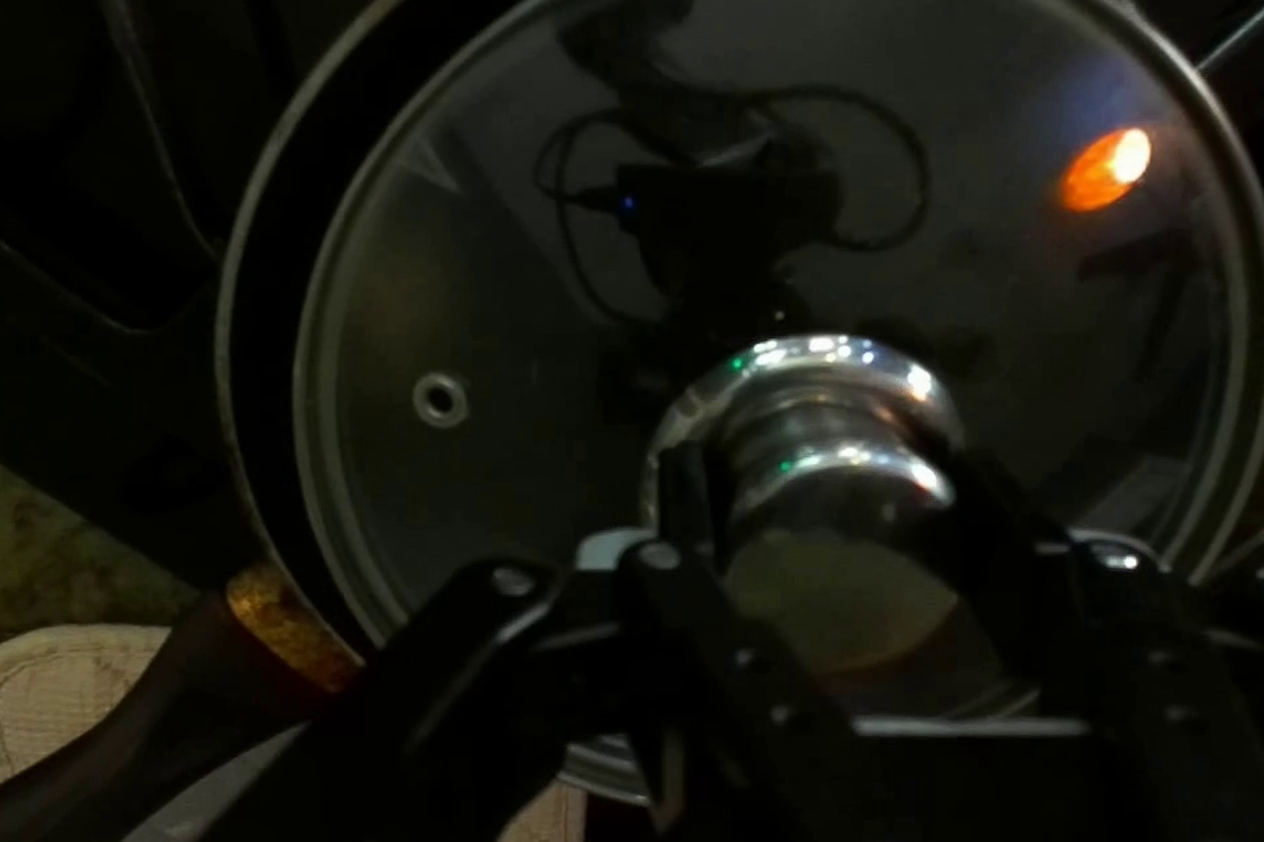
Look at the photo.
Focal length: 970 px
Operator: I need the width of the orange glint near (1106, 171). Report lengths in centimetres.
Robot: About 1.2 cm, judging by the image.
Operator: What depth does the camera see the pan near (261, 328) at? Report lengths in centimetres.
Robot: It's 17.9 cm away.
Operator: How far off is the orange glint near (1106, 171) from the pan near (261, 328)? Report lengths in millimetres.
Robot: approx 158 mm
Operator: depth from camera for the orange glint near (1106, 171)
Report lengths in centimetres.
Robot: Maybe 17.7 cm.
